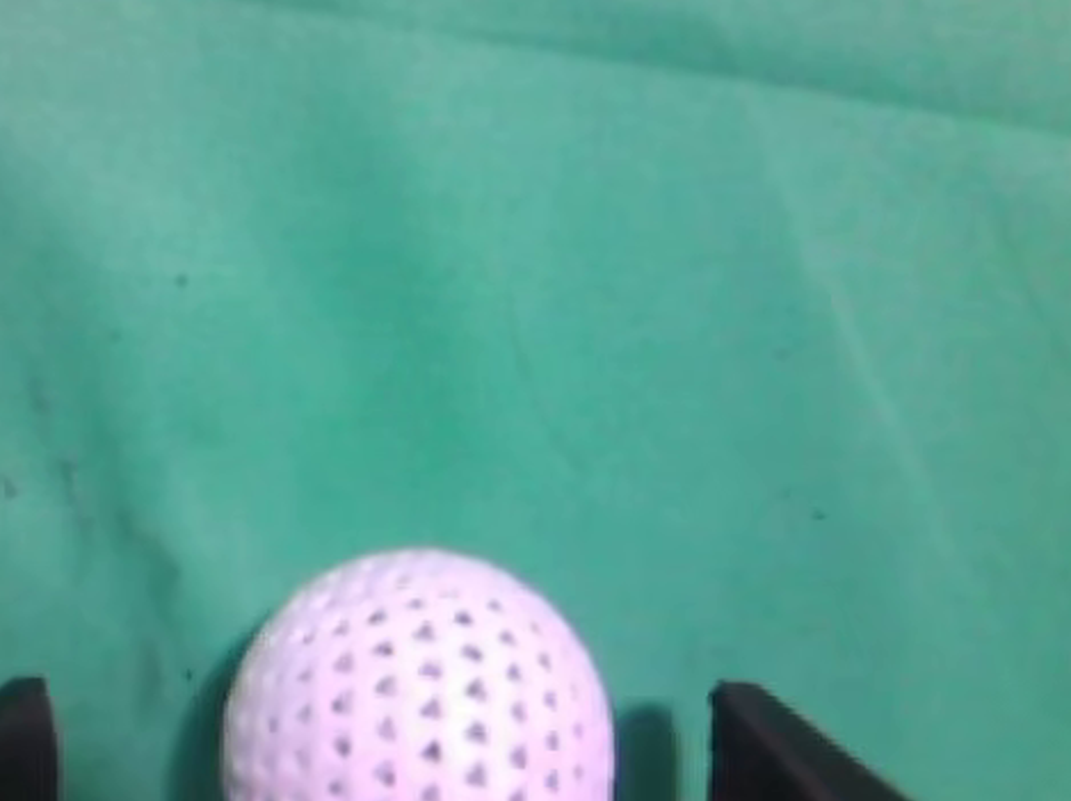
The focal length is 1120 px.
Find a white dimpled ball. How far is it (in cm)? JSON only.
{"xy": [419, 754], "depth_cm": 10.2}
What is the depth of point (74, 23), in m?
0.130
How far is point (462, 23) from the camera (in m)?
0.131
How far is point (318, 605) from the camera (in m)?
0.113
